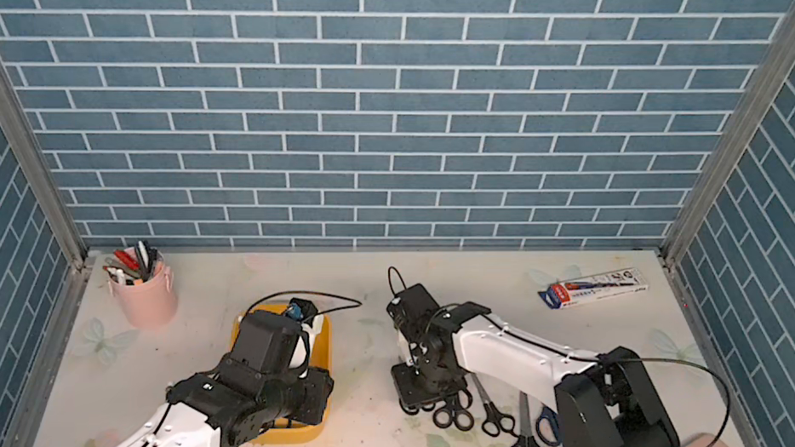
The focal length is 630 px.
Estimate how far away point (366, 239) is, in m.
1.257
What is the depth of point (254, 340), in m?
0.650
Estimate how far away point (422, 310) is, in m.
0.847
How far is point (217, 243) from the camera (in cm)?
126.8
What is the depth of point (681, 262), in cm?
126.9
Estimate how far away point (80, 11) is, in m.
0.903
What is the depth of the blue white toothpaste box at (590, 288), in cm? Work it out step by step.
Opposite edges: (541, 298), (639, 278)
Actual size ~ 19.5 cm
Apparent size = sqrt((639 - 541)**2 + (298 - 278)**2) = 100 px
Depth = focal length * actual size / apparent size = 630 * 19.5 / 100 = 122.8 cm
